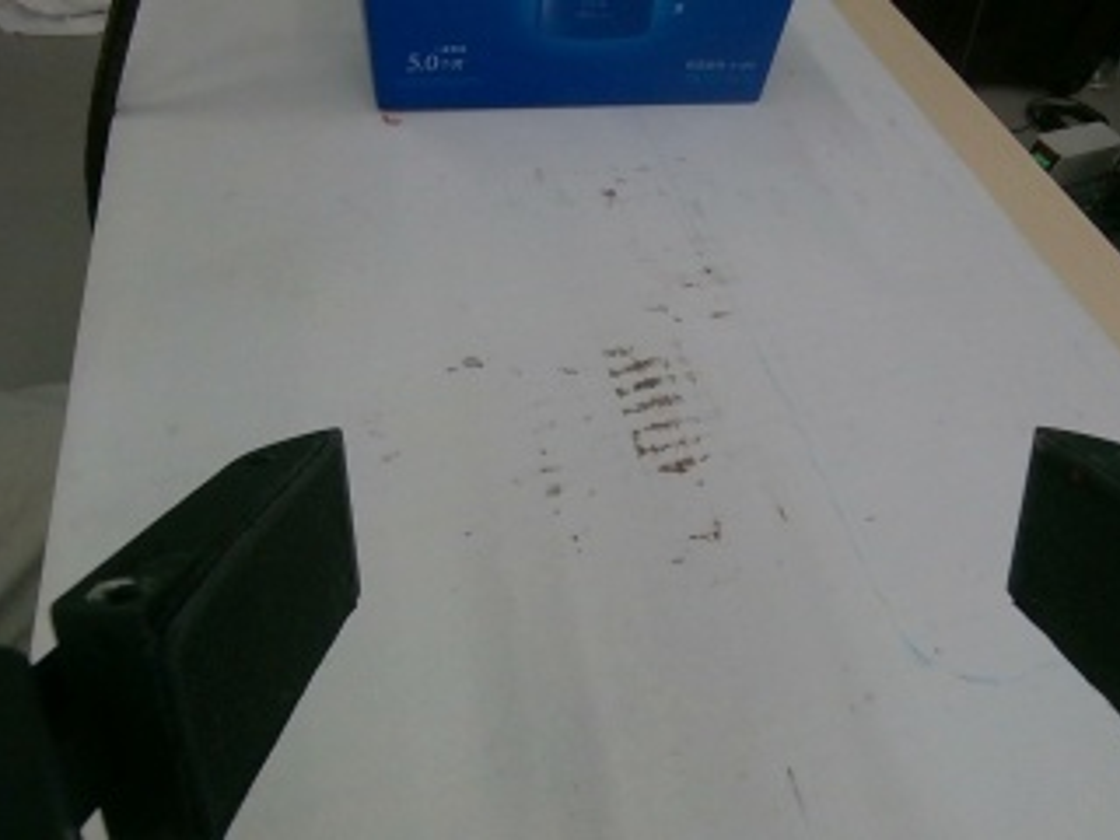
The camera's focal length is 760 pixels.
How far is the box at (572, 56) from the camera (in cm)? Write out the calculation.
Physical size ~ 24.1 cm
Edge pixels: (372, 56), (771, 56)
Size in pixels = 771 - 372 = 399 px
Distance = focal length * physical size / size in pixels = 760 * 24.1 / 399 = 45.9 cm
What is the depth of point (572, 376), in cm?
34.8
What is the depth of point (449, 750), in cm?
25.1
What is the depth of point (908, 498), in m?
0.333
